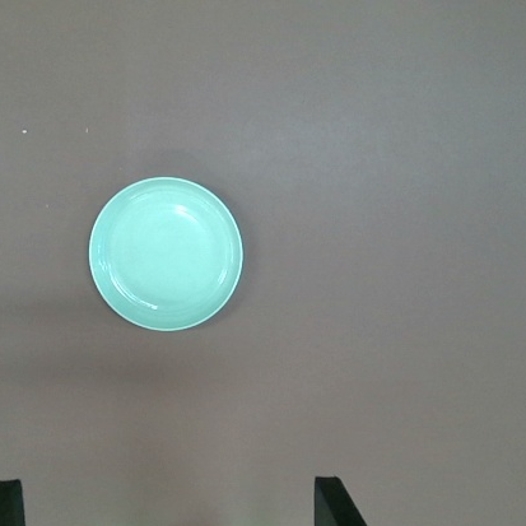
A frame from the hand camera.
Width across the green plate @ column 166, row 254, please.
7.8 inches

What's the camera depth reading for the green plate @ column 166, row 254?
25.9 inches

